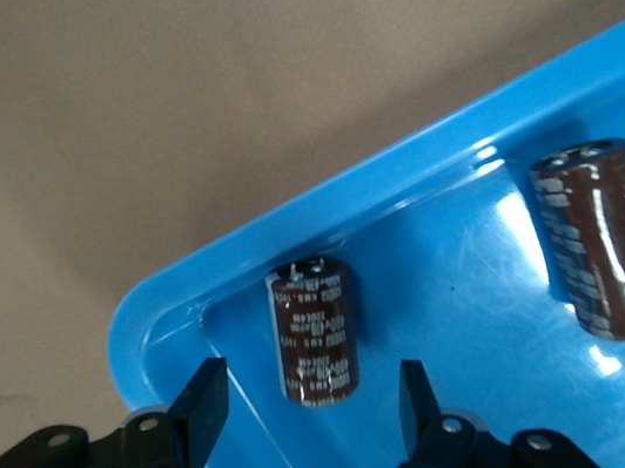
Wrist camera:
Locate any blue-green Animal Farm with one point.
Not in frame
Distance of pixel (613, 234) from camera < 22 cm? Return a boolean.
True
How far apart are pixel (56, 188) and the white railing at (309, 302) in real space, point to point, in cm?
Not in view
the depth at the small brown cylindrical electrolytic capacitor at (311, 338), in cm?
Approx. 15.3 cm
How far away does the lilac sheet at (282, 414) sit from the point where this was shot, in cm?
No lilac sheet visible
